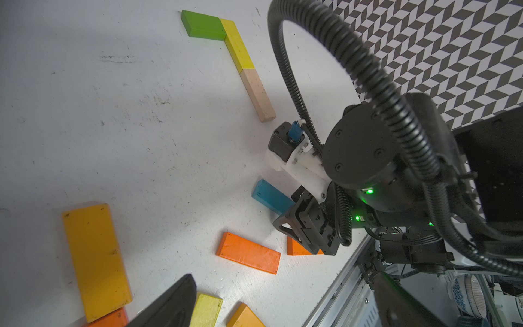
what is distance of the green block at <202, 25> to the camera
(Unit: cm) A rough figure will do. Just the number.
29
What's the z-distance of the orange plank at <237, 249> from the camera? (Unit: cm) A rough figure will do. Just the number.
24
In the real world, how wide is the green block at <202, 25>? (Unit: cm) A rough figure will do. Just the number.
4
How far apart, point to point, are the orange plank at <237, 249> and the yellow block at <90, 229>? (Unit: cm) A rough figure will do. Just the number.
15
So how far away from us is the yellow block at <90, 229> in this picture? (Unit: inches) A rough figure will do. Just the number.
6
